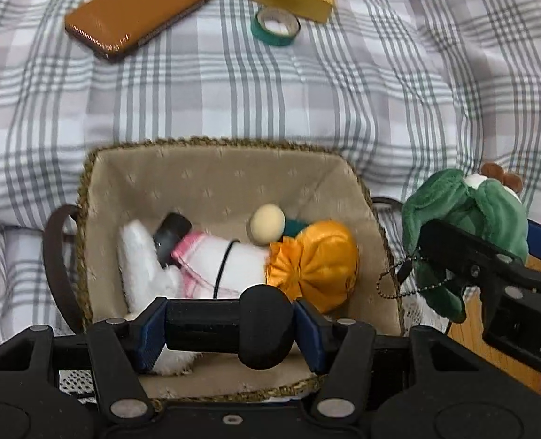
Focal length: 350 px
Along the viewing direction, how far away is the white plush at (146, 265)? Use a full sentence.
The range from the camera to the white plush at (146, 265) is 23.4 cm.
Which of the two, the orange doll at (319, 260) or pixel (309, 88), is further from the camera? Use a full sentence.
Of the orange doll at (319, 260) and pixel (309, 88), the one sitting further away is pixel (309, 88).
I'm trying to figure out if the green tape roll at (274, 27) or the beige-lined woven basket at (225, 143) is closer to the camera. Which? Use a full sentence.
When the green tape roll at (274, 27) and the beige-lined woven basket at (225, 143) are compared by distance to the camera, the closer is the beige-lined woven basket.
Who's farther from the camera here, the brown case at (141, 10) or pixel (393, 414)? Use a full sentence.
For the brown case at (141, 10) versus pixel (393, 414), the deeper object is the brown case at (141, 10).
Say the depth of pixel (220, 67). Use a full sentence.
The camera depth at pixel (220, 67) is 27.8 cm.
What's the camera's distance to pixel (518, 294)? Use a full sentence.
As far as I can tell, pixel (518, 294) is 8.4 cm from the camera.
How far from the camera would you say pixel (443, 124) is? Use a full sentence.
Pixel (443, 124) has a depth from the camera of 33.5 cm.
